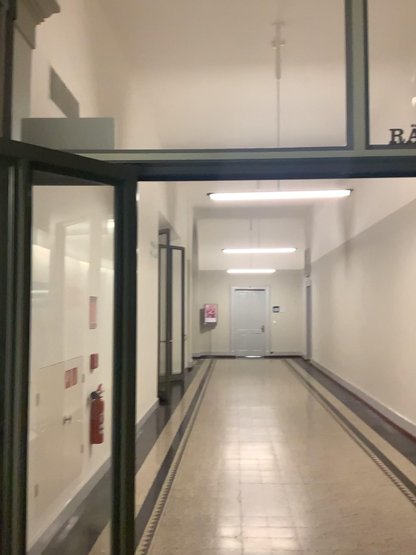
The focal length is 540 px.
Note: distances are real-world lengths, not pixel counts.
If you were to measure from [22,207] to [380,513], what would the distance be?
3.76 meters

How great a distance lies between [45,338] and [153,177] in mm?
683

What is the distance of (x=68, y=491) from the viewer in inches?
67.7

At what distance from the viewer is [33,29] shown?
2.33 metres

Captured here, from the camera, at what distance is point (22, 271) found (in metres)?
1.58

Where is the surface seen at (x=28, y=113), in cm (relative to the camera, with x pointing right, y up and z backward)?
(-81, 73, -243)

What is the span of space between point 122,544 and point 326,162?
4.90ft

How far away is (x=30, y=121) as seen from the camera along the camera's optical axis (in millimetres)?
2021

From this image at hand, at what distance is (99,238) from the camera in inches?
73.4

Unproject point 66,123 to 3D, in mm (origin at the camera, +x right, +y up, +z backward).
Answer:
(-546, 593, -2090)

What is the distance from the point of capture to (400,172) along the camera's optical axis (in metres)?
1.97

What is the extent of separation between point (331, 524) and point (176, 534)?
114cm

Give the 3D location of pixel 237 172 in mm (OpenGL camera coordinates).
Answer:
(108, 388, -1993)

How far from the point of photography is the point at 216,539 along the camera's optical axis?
3759 millimetres

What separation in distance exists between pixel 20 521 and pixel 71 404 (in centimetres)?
36

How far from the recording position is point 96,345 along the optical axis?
1918 mm

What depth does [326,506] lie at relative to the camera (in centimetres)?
431
